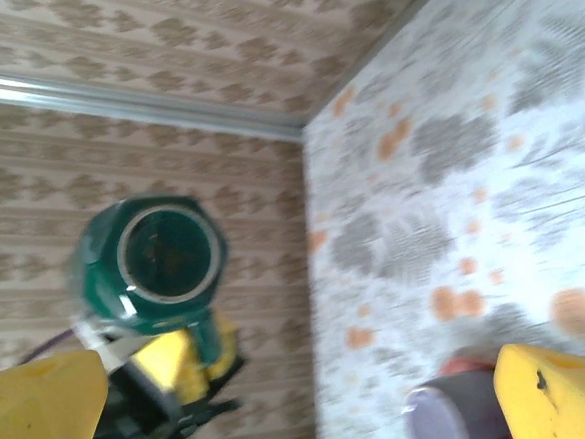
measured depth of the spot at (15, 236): 67.3 centimeters.
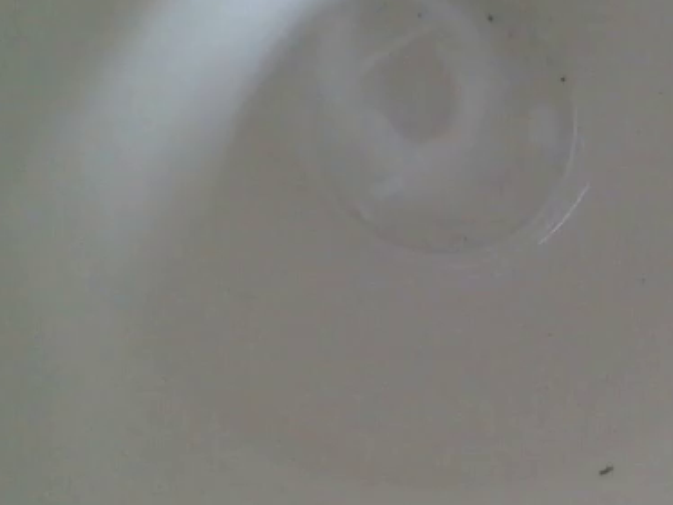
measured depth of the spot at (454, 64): 9.4 centimeters.
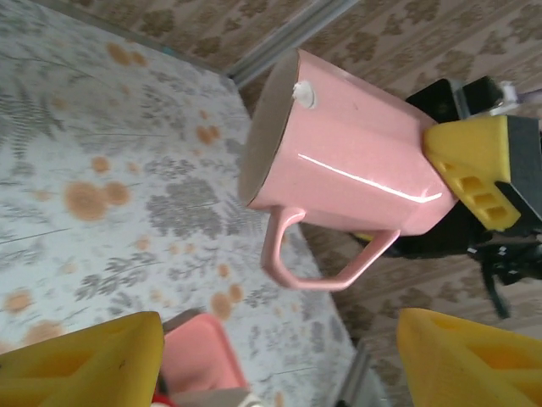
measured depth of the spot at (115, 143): 42.1 centimeters.
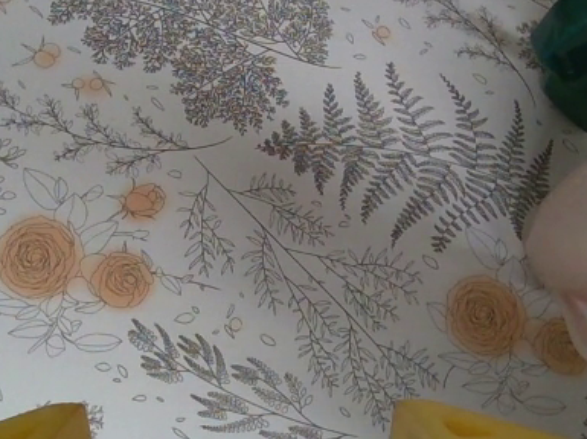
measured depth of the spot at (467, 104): 33.1 centimeters.
